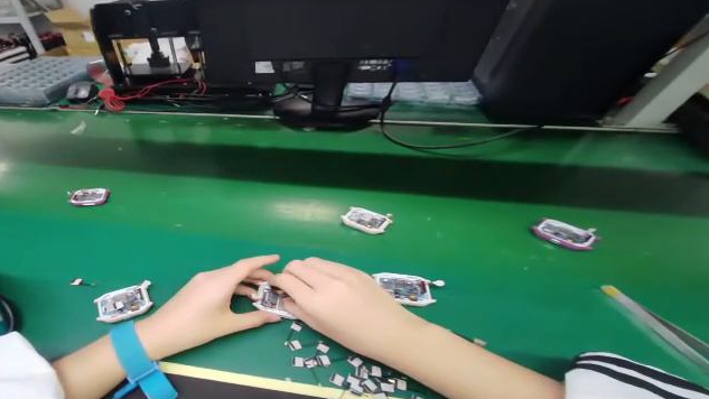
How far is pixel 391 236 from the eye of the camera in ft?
1.431

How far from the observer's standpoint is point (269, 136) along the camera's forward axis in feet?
2.257

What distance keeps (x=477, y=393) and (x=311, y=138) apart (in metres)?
0.551

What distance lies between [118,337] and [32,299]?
138 millimetres

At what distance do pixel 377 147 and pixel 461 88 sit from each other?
0.798ft

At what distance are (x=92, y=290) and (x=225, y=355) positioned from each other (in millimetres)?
158

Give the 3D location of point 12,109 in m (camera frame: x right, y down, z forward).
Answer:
(-0.754, -0.279, 0.584)

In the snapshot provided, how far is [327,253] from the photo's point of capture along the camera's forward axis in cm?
38.8

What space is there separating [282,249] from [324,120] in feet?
1.322

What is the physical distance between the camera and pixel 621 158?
76.2cm

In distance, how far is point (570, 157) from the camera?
2.452 ft

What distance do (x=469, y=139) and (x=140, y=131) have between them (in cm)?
71.4

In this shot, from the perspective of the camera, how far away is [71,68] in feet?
2.311

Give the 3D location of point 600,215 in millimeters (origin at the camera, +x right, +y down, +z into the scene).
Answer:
(277, 26, 555)

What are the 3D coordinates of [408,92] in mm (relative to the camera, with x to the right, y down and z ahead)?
(92, -270, 745)

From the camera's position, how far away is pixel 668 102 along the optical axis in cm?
70.5

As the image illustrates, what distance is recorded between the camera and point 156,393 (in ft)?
0.716

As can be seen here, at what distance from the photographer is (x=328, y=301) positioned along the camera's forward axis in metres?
0.262
